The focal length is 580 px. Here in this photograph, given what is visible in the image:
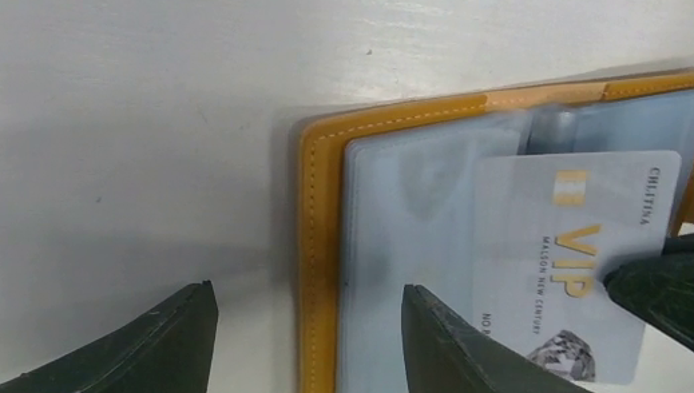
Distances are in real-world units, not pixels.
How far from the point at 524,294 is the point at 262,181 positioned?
97 mm

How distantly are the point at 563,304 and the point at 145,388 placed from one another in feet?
0.459

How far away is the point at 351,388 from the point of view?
178 mm

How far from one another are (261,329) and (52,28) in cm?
9.4

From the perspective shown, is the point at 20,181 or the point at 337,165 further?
the point at 337,165

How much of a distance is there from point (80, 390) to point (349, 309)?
97 mm

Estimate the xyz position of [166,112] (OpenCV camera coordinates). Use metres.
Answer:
(-0.039, -0.018, 0.125)

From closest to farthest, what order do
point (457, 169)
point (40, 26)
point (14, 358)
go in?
1. point (40, 26)
2. point (14, 358)
3. point (457, 169)

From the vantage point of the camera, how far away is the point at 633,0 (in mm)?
177

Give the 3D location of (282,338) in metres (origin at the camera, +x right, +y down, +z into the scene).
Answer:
(-0.019, 0.042, 0.169)

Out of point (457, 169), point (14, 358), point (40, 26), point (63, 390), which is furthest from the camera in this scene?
point (457, 169)

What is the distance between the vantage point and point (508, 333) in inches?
7.63

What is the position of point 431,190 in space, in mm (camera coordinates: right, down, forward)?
(23, -1, 160)

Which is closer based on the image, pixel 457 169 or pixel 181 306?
pixel 181 306

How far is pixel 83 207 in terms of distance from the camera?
125 millimetres

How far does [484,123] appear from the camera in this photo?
0.161 meters

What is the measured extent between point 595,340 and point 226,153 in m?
0.135

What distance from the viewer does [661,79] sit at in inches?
7.52

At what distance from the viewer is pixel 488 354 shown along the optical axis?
0.310 ft

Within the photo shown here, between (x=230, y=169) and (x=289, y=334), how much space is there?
58 mm

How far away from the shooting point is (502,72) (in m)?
0.165

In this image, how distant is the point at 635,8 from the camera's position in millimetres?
179

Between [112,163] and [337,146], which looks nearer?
[112,163]
